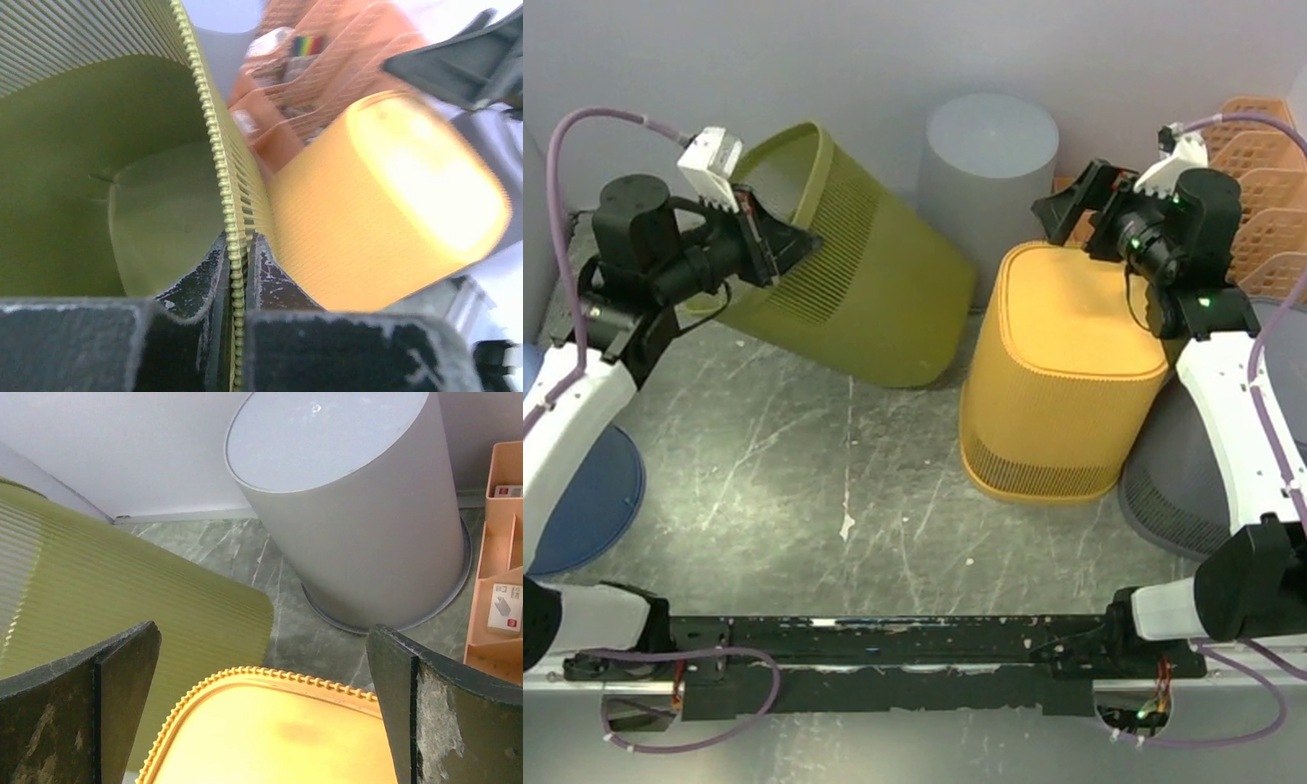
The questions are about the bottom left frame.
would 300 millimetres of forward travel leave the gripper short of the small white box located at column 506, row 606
no
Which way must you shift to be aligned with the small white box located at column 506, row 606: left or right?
right
